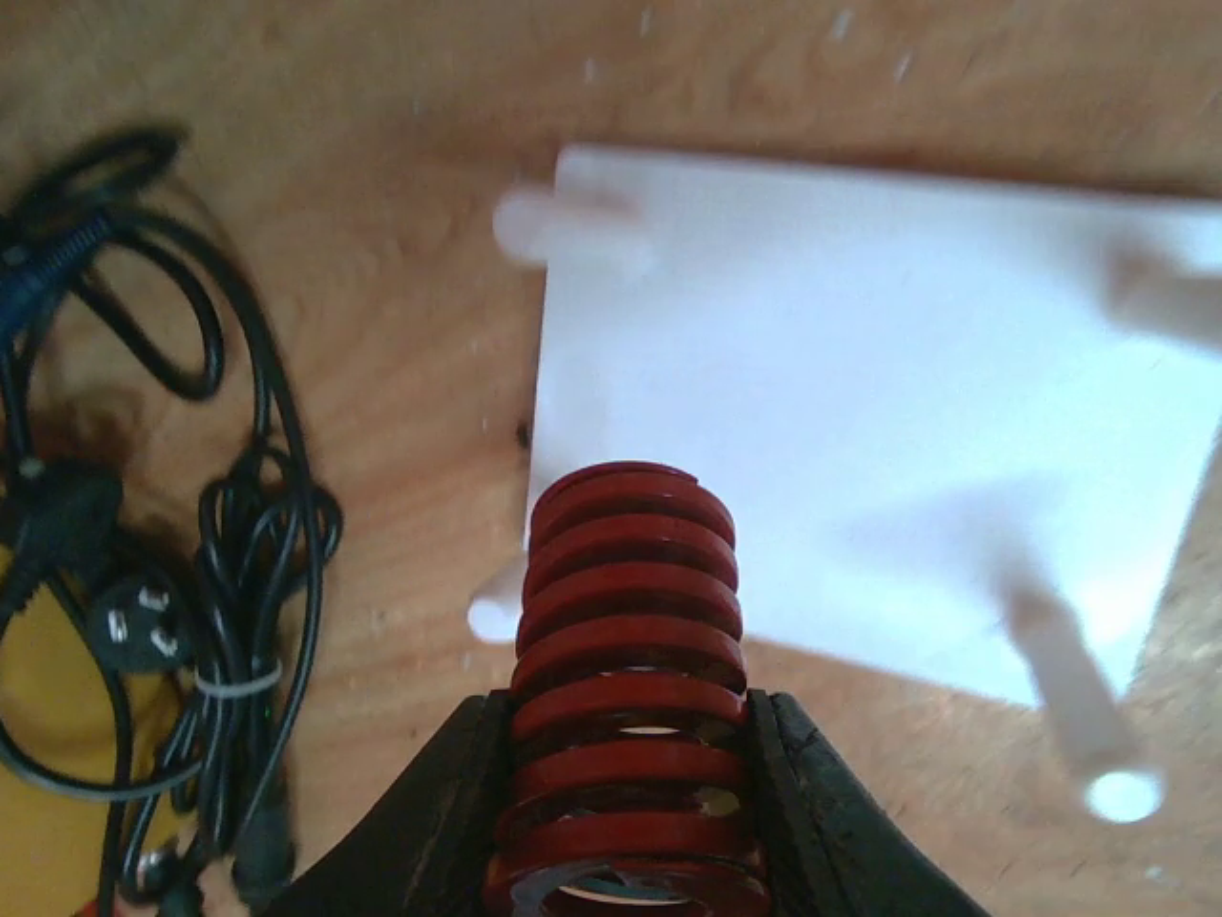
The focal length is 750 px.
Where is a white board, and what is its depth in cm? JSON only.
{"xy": [881, 358], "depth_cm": 17.8}
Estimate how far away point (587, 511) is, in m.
0.092
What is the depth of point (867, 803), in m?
0.063
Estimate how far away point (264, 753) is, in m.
0.269
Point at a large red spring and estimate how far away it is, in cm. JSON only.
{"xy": [631, 810], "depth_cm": 7.2}
